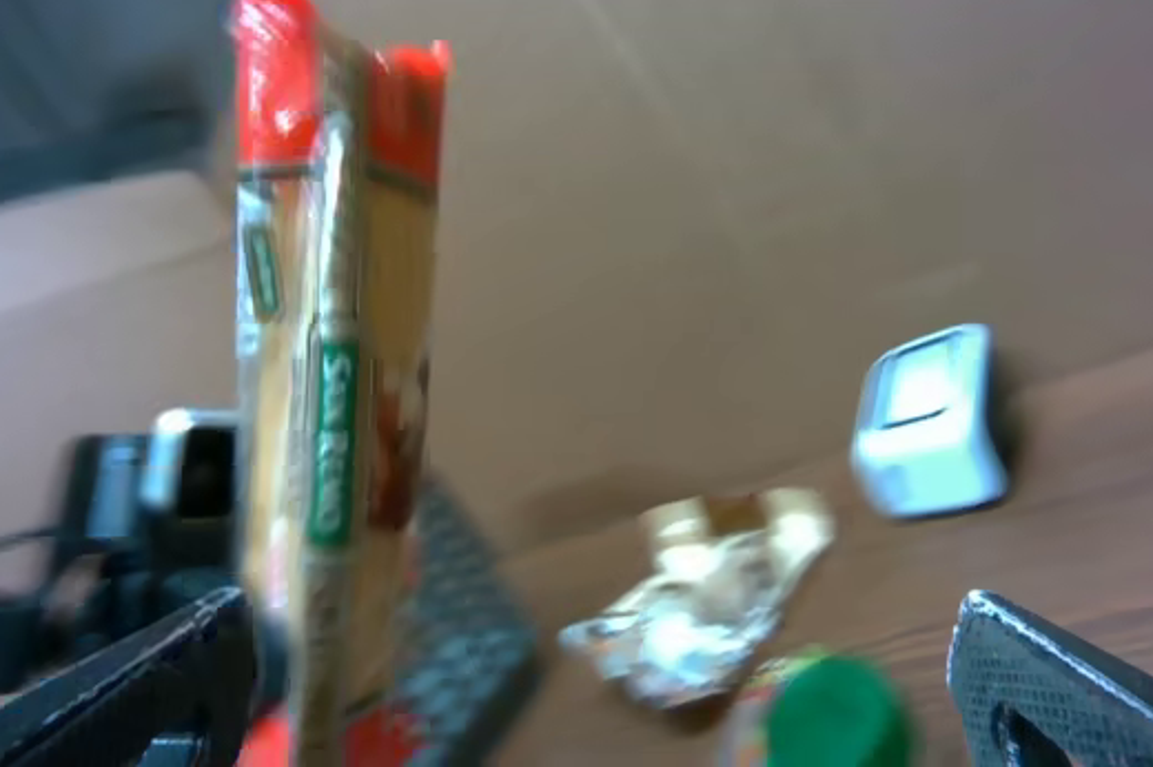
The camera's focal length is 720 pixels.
Q1. The scanner less wide than 8 inches?
A1. yes

Q2. Can you measure the scanner located at (930, 422) to the pasta packet located at (331, 349)? Use inches. Digits only.
A2. 16.6

Q3. Checking: how far is the pasta packet from my camera right now? Use inches. Digits only.
A3. 8.9

